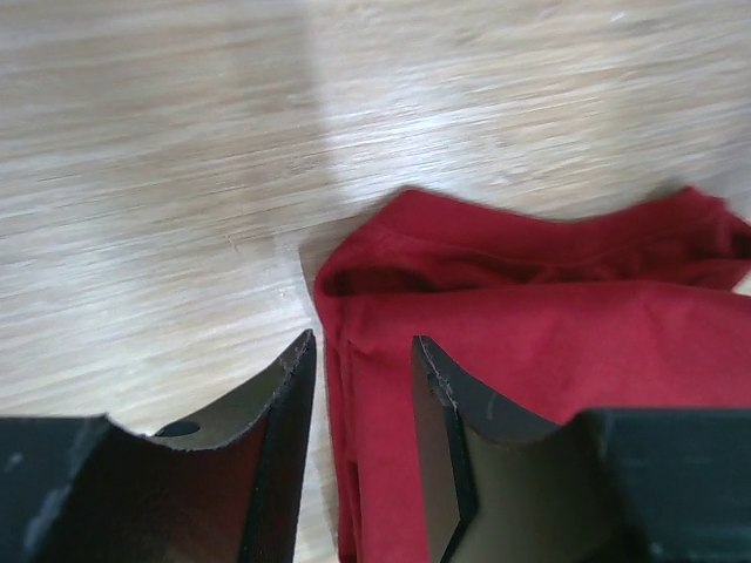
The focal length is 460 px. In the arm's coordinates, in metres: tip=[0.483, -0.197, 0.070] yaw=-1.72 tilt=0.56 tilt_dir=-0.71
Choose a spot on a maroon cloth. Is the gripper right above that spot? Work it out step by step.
Maroon cloth: at (611, 310)
Where the gripper would land: (333, 289)
Error right in the image ≈ 0.112 m
Error up in the image ≈ -0.011 m
Image right, in the arm's axes = (cos(yaw), sin(yaw)) = (cos(-1.72), sin(-1.72)) = (-0.149, -0.989)
Image up, in the arm's axes = (-sin(yaw), cos(yaw)) = (0.989, -0.149)
Move = error right × image right + error up × image up = 0.112 × (-0.149, -0.989) + (-0.011) × (0.989, -0.149) = (-0.028, -0.109) m
New position = tip + move = (0.483, -0.197) + (-0.028, -0.109) = (0.455, -0.306) m
Length of the move = √((-0.028)² + (-0.109)²) = 0.113 m
Lined up (within 0.02 m)? 0.113 ≥ 0.02, so no
